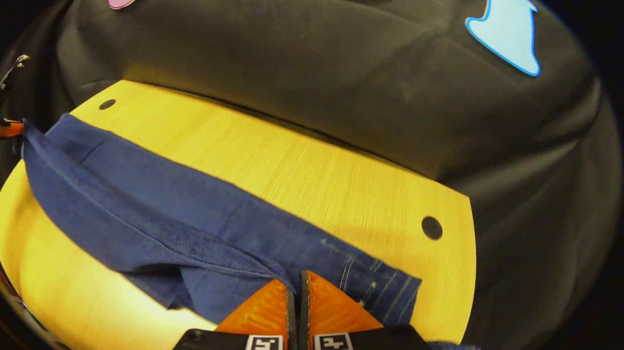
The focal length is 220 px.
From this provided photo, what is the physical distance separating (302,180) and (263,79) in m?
0.196

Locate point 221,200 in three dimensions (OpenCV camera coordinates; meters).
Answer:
(-0.121, 0.038, 0.272)

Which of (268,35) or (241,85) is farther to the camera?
(241,85)

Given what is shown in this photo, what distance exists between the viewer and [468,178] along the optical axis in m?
0.364

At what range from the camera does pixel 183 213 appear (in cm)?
24.4

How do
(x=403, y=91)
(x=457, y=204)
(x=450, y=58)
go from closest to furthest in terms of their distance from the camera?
(x=450, y=58), (x=403, y=91), (x=457, y=204)

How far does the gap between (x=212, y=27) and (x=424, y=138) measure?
1.330ft

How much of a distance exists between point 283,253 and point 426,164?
1.017ft

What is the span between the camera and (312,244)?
262 mm

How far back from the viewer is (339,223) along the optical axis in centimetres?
29.6

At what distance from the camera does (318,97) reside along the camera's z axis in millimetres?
321

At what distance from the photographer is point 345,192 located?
0.337 meters

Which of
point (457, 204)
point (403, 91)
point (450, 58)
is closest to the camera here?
point (450, 58)

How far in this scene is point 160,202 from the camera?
0.244 meters

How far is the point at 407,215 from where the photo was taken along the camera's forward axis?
13.10 inches

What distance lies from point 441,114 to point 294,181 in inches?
10.23

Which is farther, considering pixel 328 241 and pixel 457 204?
pixel 457 204

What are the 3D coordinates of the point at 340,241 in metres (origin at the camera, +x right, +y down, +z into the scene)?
(0.038, 0.097, 0.271)

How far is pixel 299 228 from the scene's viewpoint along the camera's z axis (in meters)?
0.273

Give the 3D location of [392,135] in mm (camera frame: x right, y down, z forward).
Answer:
(135, -75, 343)

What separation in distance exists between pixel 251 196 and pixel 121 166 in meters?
0.237

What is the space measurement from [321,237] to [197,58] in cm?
39.4

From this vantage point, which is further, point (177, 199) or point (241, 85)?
point (241, 85)
